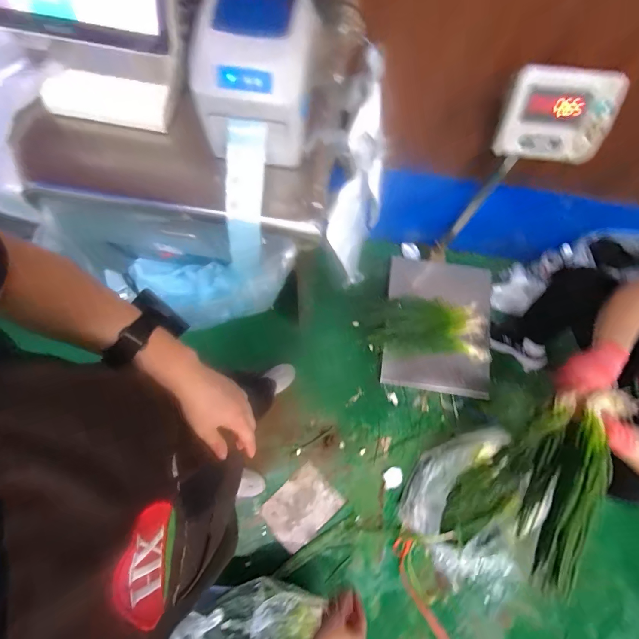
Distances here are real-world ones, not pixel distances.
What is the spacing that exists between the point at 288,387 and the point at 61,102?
37.97 inches

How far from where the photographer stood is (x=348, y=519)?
3.822 feet

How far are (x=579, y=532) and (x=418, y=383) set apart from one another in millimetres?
651

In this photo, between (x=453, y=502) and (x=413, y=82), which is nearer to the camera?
(x=413, y=82)

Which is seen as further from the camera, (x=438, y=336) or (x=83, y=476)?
(x=438, y=336)

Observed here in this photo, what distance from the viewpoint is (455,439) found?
120.5 cm

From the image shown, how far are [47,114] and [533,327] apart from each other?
4.915 feet

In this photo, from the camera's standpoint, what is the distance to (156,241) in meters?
0.79

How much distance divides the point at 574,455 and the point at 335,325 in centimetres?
78.1

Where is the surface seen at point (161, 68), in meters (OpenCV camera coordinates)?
(-0.285, -0.452, 0.638)

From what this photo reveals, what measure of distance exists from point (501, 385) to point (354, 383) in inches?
23.68

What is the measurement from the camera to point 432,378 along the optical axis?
124.3cm

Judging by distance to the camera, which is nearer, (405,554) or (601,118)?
(601,118)

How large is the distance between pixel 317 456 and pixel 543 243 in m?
1.14

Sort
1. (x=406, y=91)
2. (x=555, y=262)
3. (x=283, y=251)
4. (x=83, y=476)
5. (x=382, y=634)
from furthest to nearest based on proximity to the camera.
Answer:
(x=555, y=262), (x=382, y=634), (x=406, y=91), (x=283, y=251), (x=83, y=476)

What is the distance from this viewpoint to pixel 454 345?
3.995 feet

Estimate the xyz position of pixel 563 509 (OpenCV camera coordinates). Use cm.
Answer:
(46.0, 36.0, 62.7)

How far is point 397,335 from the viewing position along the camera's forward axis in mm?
1186

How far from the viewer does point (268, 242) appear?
0.68 m

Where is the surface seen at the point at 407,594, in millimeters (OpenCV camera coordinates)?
(292, 912, 1101)

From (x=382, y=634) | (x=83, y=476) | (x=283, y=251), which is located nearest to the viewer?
(x=83, y=476)

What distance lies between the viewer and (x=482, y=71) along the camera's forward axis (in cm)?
75.3

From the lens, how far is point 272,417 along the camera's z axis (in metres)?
1.23
